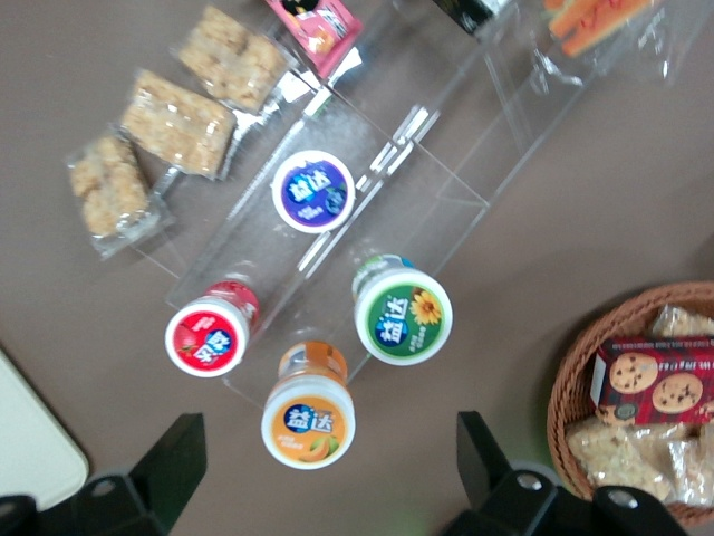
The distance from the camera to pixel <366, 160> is 45.1 cm.
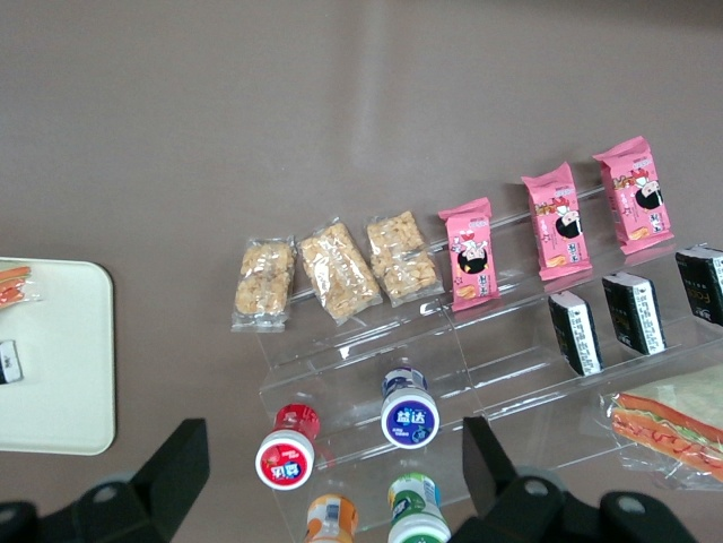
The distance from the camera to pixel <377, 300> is 51.5 cm.
